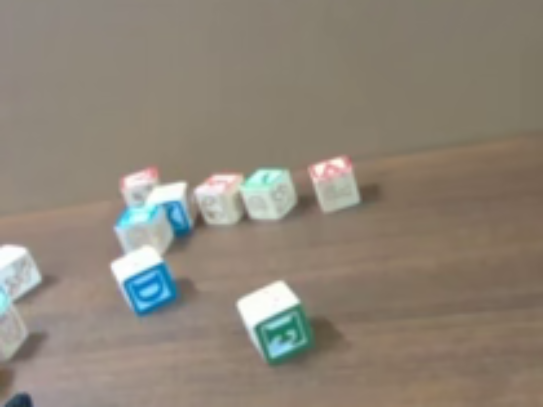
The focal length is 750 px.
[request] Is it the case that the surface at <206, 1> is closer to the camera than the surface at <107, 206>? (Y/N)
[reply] Y
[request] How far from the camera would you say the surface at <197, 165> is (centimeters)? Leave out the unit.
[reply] 69.5
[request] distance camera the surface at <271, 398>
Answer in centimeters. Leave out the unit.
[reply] 40.5
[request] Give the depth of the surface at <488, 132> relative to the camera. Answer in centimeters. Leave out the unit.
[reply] 60.8
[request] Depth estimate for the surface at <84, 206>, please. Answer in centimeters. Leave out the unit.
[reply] 73.3
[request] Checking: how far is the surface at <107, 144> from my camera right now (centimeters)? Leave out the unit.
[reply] 70.8
